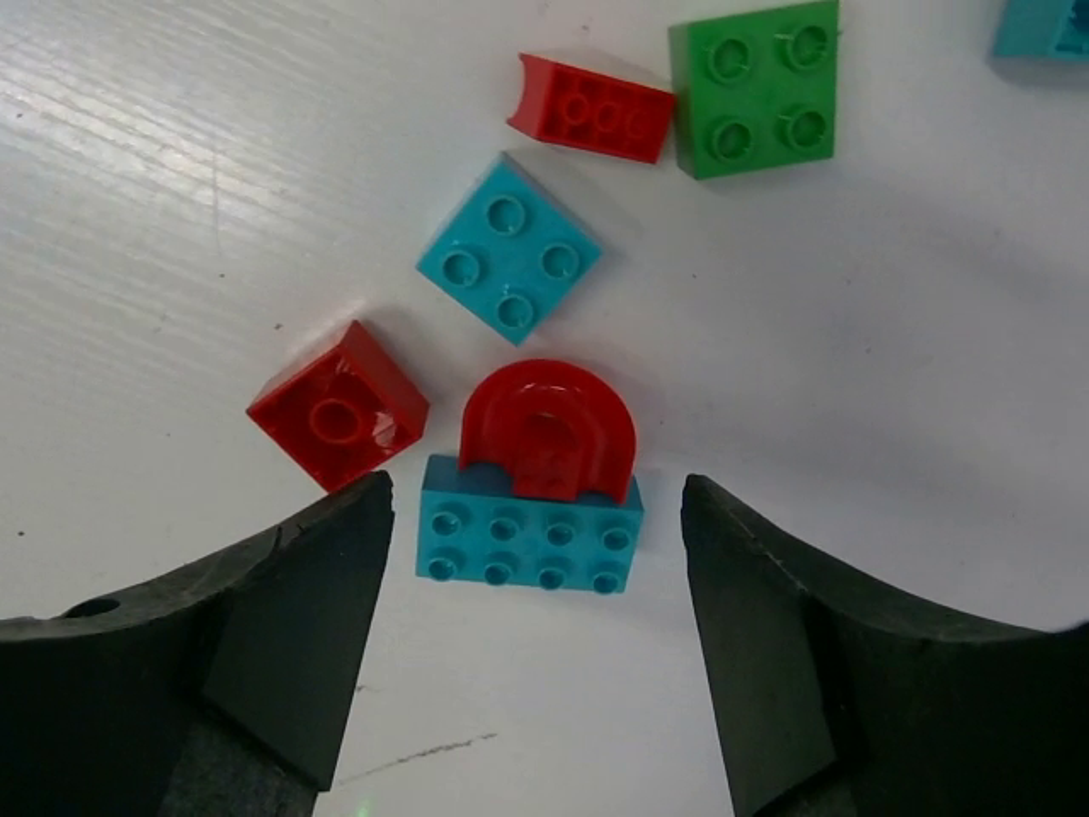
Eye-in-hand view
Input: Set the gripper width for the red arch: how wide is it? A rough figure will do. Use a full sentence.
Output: The true width of the red arch is 5 centimeters.
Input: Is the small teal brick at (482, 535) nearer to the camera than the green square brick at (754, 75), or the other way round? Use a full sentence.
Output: Of the green square brick at (754, 75) and the small teal brick at (482, 535), the camera is closer to the green square brick.
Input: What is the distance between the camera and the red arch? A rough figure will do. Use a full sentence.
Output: The camera sees the red arch at a depth of 18 centimeters.
